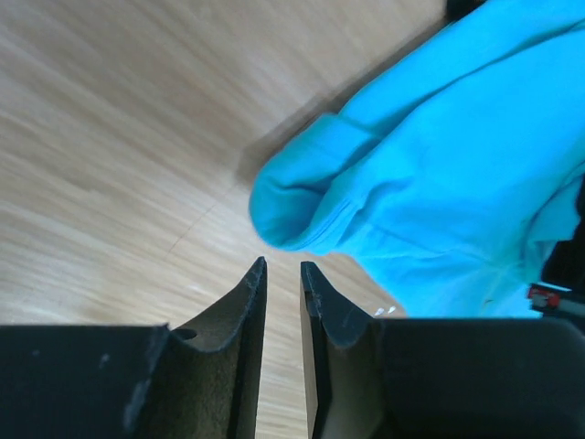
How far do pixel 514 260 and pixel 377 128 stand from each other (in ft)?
0.564

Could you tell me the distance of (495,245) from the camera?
0.807 feet

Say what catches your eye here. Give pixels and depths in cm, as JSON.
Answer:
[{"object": "turquoise t-shirt", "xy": [430, 183], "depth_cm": 20.1}]

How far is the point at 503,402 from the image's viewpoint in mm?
30

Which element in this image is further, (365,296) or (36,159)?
(365,296)

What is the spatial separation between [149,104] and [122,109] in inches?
0.43

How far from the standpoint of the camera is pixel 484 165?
0.208m

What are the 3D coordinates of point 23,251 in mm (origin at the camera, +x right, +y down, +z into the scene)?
(-126, 14, 165)

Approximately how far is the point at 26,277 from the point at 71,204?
0.048 m

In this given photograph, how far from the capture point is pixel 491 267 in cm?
26.4

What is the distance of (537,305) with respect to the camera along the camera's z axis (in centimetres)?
21.5

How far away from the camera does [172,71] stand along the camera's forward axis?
0.466ft

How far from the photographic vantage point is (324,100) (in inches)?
6.55

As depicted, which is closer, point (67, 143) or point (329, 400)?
point (329, 400)

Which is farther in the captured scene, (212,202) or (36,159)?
(212,202)

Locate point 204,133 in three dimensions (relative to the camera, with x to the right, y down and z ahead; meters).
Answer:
(-0.040, -0.039, 0.159)

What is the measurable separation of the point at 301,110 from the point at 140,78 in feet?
0.226

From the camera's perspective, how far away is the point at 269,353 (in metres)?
0.258
